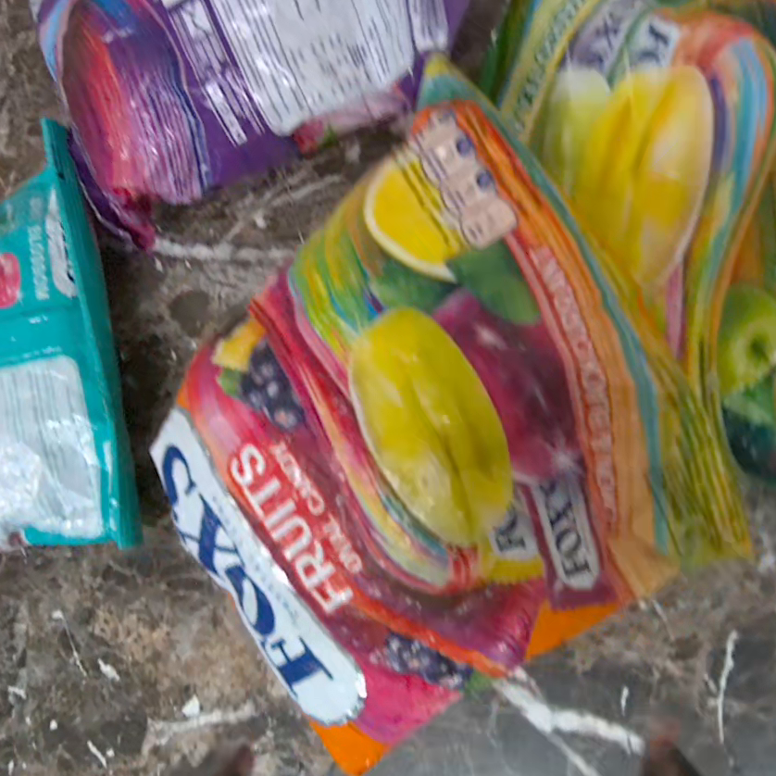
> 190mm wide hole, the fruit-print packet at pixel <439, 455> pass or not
yes
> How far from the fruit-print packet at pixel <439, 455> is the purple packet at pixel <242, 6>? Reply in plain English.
Around 135mm, point to point.
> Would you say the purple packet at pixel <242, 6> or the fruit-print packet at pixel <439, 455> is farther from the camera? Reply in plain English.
The farther one is the purple packet.
